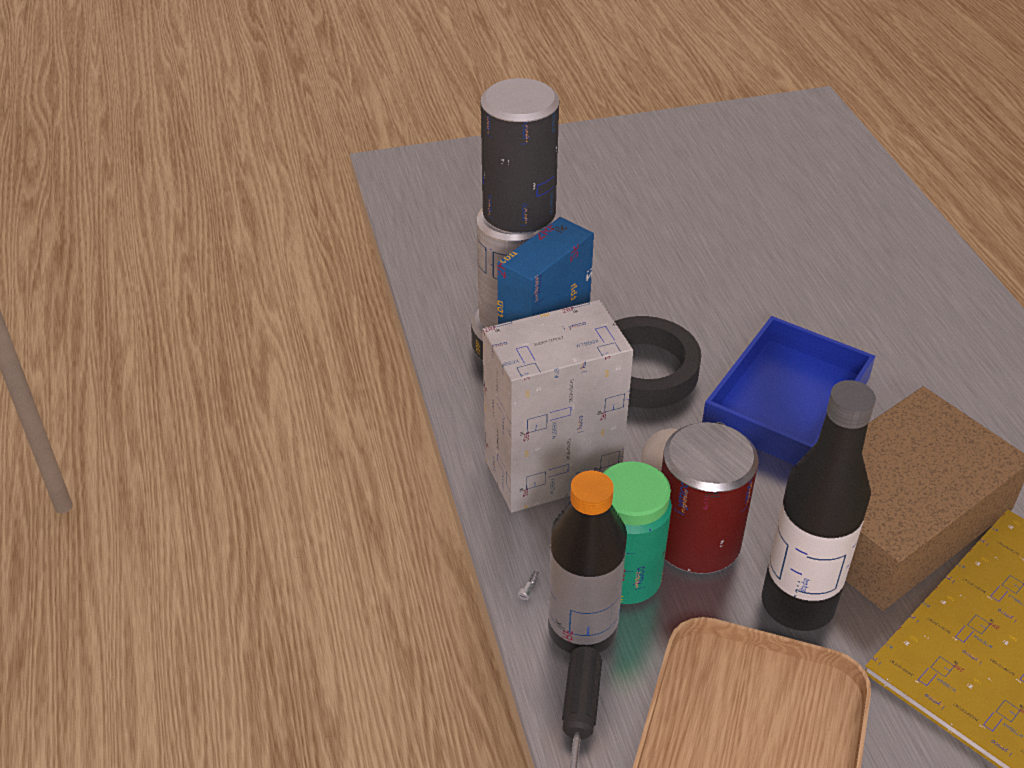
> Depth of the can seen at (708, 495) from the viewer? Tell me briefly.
Looks like 94.9 cm.
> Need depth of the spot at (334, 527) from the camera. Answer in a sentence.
I'd estimate 193.8 cm.
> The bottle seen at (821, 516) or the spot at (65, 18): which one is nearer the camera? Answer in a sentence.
The bottle seen at (821, 516) is in front.
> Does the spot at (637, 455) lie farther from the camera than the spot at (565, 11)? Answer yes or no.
no
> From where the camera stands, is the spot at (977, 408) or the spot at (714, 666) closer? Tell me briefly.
The spot at (714, 666), it seems.
